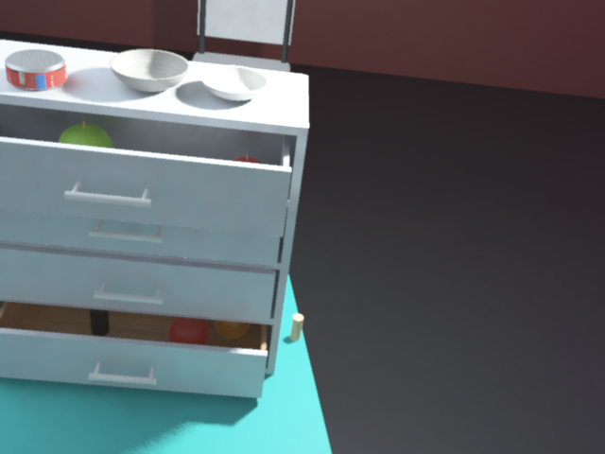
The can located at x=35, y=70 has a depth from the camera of 95.4 cm.
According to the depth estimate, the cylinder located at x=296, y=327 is 133.9 cm from the camera.
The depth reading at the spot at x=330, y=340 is 225.6 cm.
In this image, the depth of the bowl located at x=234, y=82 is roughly 107.4 cm.
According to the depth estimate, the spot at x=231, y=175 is 90.6 cm from the camera.
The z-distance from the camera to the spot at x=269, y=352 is 124.6 cm.
